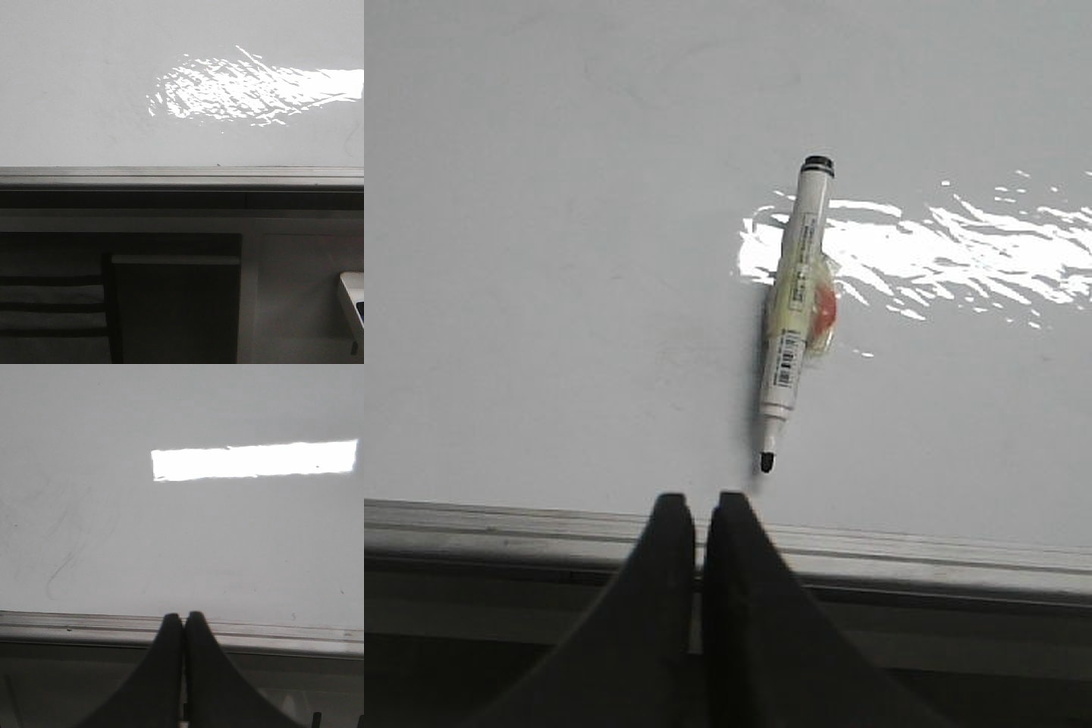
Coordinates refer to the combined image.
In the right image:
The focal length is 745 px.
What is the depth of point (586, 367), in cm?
31.4
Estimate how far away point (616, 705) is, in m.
0.063
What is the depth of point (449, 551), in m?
0.280
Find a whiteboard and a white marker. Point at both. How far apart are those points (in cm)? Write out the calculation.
Whiteboard: pixel (446, 228), depth ≈ 33.1 cm
White marker: pixel (793, 311), depth ≈ 30.6 cm
Gap in the image plane ≈ 15.5 cm
Depth gap = 33.1 − 30.6 = 2.5 cm
Total distance = √(gap in the image plane² + depth gap²) = √(15.5² + 2.5²) = 15.7 cm
